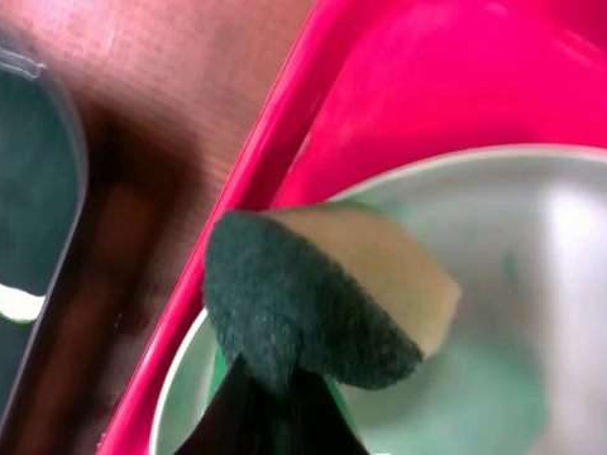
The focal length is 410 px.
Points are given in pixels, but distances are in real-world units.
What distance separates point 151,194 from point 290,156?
40 mm
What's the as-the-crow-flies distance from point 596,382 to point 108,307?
158 mm
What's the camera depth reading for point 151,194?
113 mm
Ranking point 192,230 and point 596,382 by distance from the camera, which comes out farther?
point 596,382
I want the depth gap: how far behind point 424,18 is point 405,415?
25 mm
